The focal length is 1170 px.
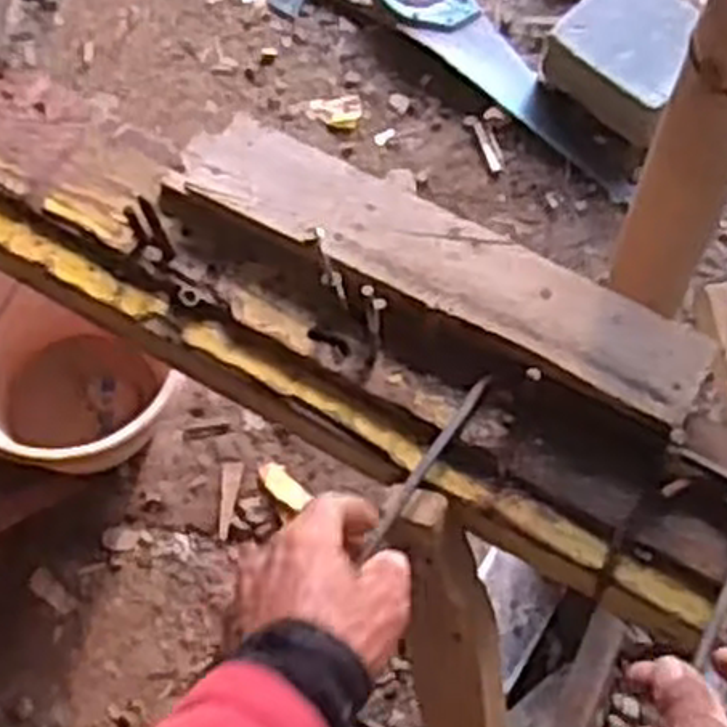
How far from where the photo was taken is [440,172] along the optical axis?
179.3cm

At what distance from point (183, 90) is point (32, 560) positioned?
2.551 feet

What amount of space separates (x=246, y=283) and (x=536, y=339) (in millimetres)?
175

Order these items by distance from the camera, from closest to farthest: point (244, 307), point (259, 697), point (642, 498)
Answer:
point (259, 697)
point (642, 498)
point (244, 307)

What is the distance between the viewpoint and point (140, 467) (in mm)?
1553

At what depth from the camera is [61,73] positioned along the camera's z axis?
6.091 ft

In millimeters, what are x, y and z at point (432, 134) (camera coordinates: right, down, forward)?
(109, -358, 1824)

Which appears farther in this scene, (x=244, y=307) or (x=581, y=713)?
(x=581, y=713)

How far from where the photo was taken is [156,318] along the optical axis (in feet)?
2.307

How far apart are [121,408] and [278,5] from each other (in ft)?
2.508

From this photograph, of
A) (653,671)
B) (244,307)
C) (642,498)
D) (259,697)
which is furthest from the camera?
(244,307)

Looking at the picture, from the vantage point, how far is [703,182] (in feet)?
2.292

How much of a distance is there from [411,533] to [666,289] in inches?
9.96

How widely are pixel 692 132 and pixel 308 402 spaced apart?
0.277 meters

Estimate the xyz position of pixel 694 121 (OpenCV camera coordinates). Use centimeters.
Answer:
(19.4, -14.2, 67.8)

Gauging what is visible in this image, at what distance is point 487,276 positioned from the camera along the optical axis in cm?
66.9

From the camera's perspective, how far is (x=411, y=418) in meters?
0.658

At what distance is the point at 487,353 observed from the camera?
2.142 feet

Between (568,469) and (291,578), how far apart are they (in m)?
0.191

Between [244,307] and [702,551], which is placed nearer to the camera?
[702,551]

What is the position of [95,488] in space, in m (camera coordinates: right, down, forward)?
(-0.344, 0.161, 1.540)

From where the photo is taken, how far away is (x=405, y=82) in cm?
186.2

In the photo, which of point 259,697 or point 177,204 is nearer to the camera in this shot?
point 259,697
